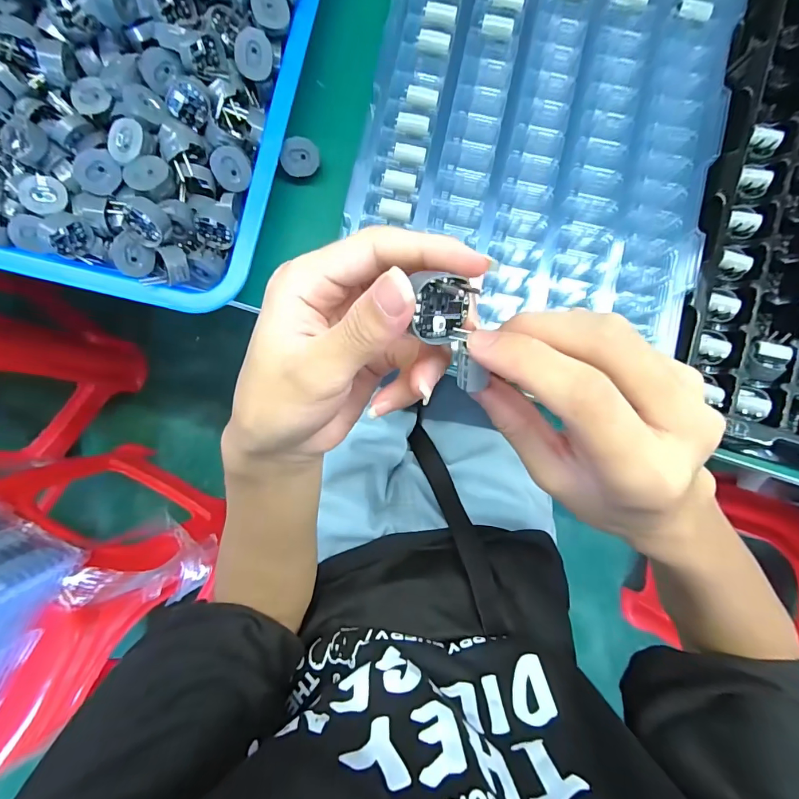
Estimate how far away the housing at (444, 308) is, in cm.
16.0
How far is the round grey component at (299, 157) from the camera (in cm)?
31.4
